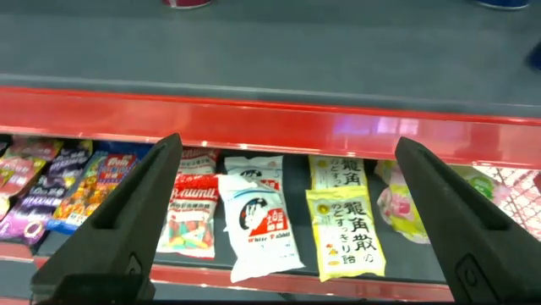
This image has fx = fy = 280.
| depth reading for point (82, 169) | 66 centimeters |
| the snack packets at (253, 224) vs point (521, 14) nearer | point (521, 14) |
